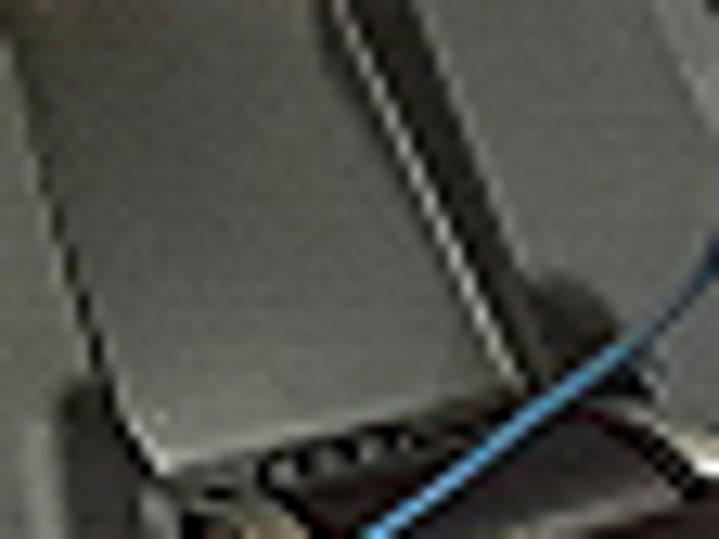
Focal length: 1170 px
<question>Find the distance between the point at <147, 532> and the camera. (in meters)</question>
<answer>0.408</answer>
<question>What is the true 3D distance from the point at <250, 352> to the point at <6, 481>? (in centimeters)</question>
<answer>13.1</answer>
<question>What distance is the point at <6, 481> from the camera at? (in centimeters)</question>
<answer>40.3</answer>
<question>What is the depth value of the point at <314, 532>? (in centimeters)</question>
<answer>37.3</answer>
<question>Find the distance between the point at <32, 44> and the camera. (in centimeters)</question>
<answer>48.2</answer>
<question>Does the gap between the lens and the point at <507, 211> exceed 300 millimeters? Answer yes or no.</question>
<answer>Yes.</answer>
